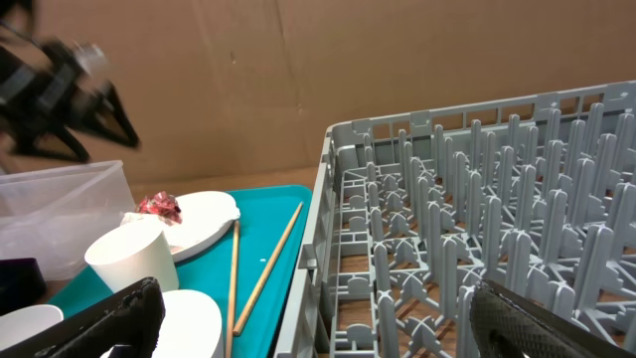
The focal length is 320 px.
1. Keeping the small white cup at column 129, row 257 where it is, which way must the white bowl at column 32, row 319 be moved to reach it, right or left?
right
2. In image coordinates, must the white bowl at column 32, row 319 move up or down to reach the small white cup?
up
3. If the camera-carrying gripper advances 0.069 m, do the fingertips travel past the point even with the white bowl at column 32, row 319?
no
